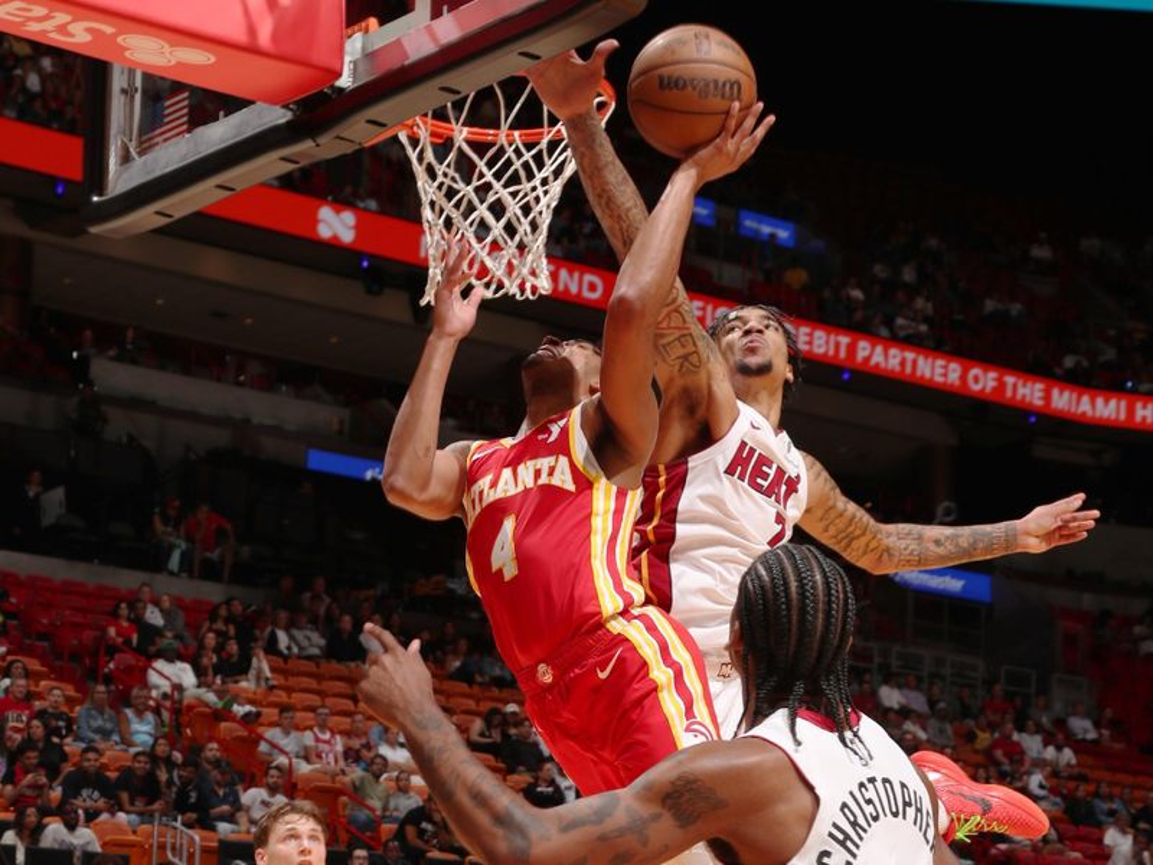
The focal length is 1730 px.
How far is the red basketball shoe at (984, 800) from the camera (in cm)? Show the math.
Edges: (910, 758), (1049, 827)
Actual size parallel to the image plane ~ 44.2 cm
Size in pixels = sqrt((1049 - 910)**2 + (827 - 758)**2) = 155 px
Distance from the camera = focal length * actual size / size in pixels = 1730 * 44.2 / 155 = 493.3 cm
